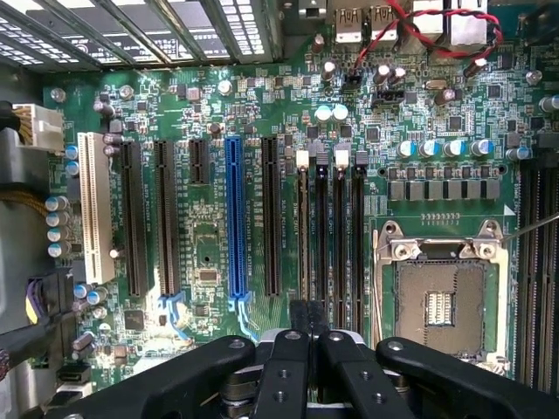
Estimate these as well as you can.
Input: How far off is the surface at <509, 262> from the surface at <141, 403>, in centimetres?
Output: Approximately 20.3 centimetres.
Input: Give me the range from the camera to the surface at <239, 91>. Measure in centimetres.
Output: Approximately 19.7 centimetres.
Input: is the surface at <359, 248> more distant from the lens than the surface at <141, 403>
(Y/N)
Output: Y.
Input: Quick one: depth of the surface at <348, 374>, in centimetres?
Output: Approximately 8.6 centimetres.
Input: Guess how far the surface at <509, 262> is from the lens. Measure in centimetres.
Output: Approximately 19.5 centimetres.
Input: What's the spatial distance between the surface at <239, 91> and the surface at <238, 370>, in centimetres?
Output: Approximately 15.2 centimetres.
Input: How far off is the surface at <238, 370> from whoever took this picture, in centimetres?
Output: Approximately 9.8 centimetres.
